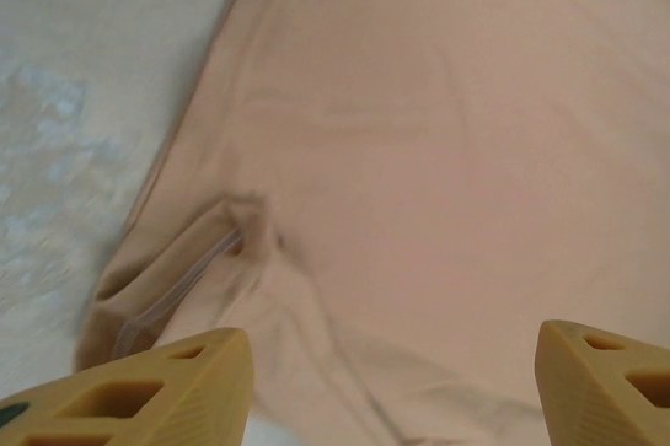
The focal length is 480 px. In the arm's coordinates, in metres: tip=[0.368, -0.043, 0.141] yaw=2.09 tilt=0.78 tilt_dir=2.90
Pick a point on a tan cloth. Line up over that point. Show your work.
Tan cloth: pixel (465, 124)
Where the gripper would land: (222, 273)
Error right in the image ≈ 0.129 m
Error up in the image ≈ 0.074 m
Image right, in the arm's axes = (cos(yaw), sin(yaw)) = (cos(2.09), sin(2.09)) = (-0.496, 0.868)
Image up, in the arm's axes = (-sin(yaw), cos(yaw)) = (-0.868, -0.496)
Move = error right * image right + error up * image up = 0.129 * (-0.496, 0.868) + 0.074 * (-0.868, -0.496) = (-0.128, 0.075) m
Target = tip + move = (0.368, -0.043) + (-0.128, 0.075) = (0.240, 0.032) m
Distance to move = sqrt((-0.128)^2 + 0.075^2) = 0.148 m
Lined up before moving (within 0.02 m)? 0.148 >= 0.02, so no
